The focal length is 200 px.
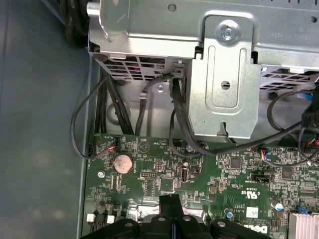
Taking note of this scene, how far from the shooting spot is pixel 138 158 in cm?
21.6

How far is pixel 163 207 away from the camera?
0.13 metres

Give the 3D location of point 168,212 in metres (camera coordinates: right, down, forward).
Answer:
(0.006, 0.054, 0.118)

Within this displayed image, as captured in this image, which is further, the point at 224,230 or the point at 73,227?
the point at 73,227

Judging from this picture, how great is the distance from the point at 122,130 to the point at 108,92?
0.05 m

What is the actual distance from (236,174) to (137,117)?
12.8 cm

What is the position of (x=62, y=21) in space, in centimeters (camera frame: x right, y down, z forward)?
(-7.1, -7.5, 14.6)

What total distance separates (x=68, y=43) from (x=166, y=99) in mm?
116

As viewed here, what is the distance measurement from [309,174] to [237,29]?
0.19 m

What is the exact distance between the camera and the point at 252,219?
0.709 feet

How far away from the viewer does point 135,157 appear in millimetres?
216

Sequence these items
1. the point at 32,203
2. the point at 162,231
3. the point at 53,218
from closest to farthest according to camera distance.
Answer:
1. the point at 162,231
2. the point at 32,203
3. the point at 53,218

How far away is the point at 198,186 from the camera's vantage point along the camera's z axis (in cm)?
21.6

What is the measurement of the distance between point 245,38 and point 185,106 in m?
0.06

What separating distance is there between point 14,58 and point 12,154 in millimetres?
52

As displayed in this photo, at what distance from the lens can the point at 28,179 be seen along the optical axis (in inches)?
4.81

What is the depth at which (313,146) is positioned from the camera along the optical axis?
0.696 ft

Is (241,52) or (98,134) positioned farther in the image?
(98,134)

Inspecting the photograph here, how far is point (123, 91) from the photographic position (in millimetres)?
236

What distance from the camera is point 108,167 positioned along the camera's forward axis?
0.22 meters

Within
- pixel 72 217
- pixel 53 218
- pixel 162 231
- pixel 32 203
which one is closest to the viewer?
pixel 162 231

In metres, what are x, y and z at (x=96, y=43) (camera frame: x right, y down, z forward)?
(-0.043, -0.055, 0.137)

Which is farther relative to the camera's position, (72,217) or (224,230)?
(72,217)
